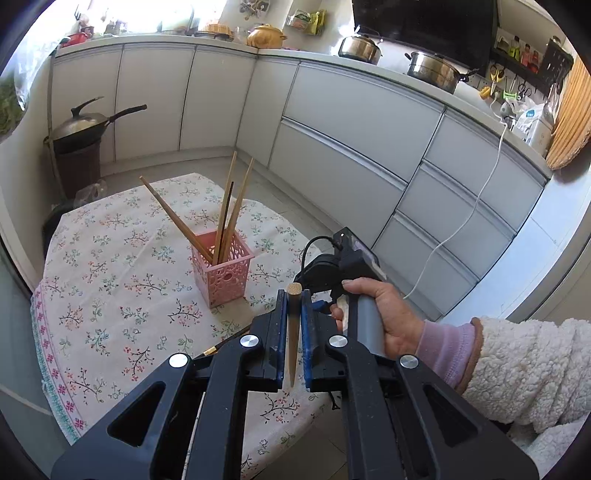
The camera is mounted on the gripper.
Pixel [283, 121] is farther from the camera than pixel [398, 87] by 0.444 metres.
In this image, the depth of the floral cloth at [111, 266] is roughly 0.319 metres.
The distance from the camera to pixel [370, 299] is 0.240 metres.
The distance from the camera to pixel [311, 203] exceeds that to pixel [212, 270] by 0.846 metres.
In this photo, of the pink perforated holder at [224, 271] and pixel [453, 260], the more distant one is pixel [453, 260].
